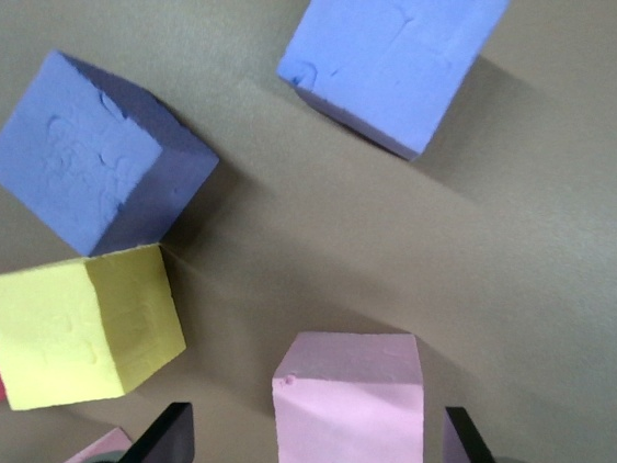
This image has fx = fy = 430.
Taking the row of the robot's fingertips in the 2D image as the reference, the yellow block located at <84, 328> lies above it.
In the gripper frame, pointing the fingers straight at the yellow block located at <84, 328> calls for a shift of 10.3 cm left and 3.4 cm up.
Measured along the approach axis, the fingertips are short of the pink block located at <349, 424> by 0.9 cm.
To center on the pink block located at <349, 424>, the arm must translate right.
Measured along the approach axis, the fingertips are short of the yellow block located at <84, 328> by 2.2 cm.
